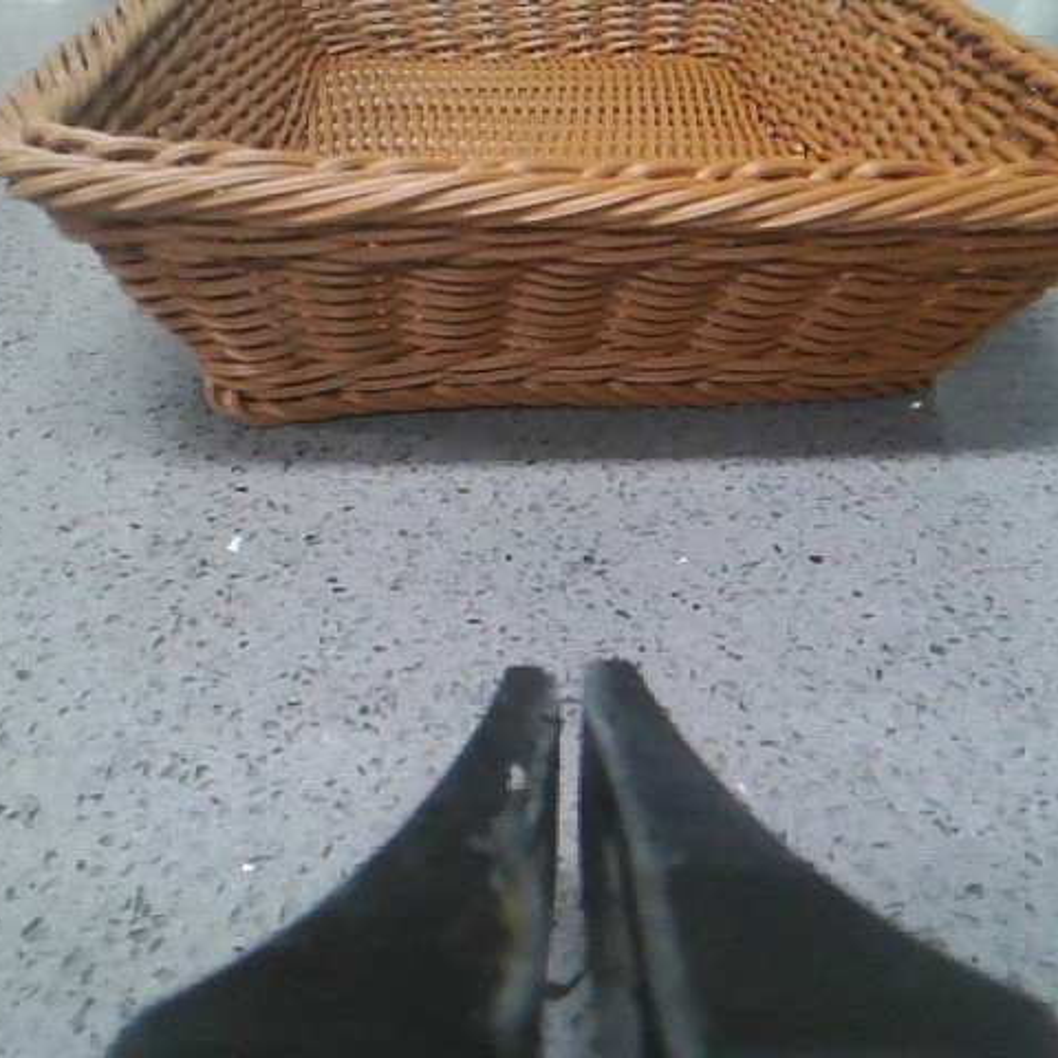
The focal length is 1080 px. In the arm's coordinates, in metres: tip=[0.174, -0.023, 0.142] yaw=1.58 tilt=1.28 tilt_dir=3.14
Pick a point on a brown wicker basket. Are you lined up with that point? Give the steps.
Brown wicker basket: pixel (589, 208)
Going straight down, the gripper lands at: (539, 983)
Error right in the picture ≈ 0.003 m
Error up in the picture ≈ 0.109 m
Picture right, in the arm's axes = (cos(yaw), sin(yaw)) = (cos(1.58), sin(1.58)) = (-0.009, 1.000)
Picture up, in the arm's axes = (-sin(yaw), cos(yaw)) = (-1.000, -0.009)
Move = error right · picture right + error up · picture up = 0.003 · (-0.009, 1.000) + 0.109 · (-1.000, -0.009) = (-0.109, 0.002) m
Goal = tip + move = (0.174, -0.023) + (-0.109, 0.002) = (0.065, -0.021) m
Length of the move = √((-0.109)² + 0.002²) = 0.109 m
Lined up (within 0.02 m)? 0.109 ≥ 0.02, so no
